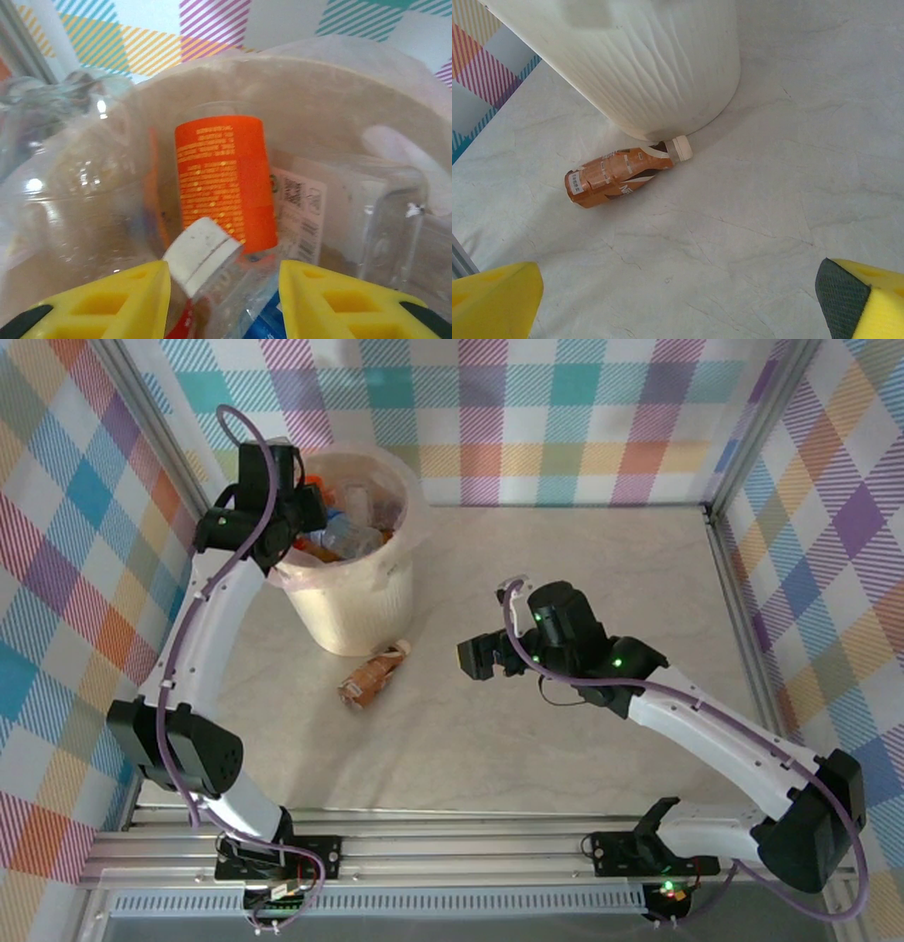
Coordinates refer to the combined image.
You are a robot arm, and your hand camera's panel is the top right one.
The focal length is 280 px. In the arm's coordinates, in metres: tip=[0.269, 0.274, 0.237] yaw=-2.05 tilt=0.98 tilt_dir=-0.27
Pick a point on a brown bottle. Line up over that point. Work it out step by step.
Brown bottle: at (618, 176)
Going straight down, the gripper lands at: (746, 302)
Error right in the picture ≈ -0.131 m
Error up in the picture ≈ 0.141 m
Picture right, in the arm's axes = (cos(yaw), sin(yaw)) = (cos(-2.05), sin(-2.05)) = (-0.461, -0.887)
Picture up, in the arm's axes = (-sin(yaw), cos(yaw)) = (0.887, -0.461)
Move = error right × picture right + error up × picture up = -0.131 × (-0.461, -0.887) + 0.141 × (0.887, -0.461) = (0.185, 0.051) m
Target = tip + move = (0.269, 0.274) + (0.185, 0.051) = (0.454, 0.325) m
Distance to move = √(0.185² + 0.051²) = 0.192 m
Lined up before moving (within 0.02 m)? 0.192 ≥ 0.02, so no
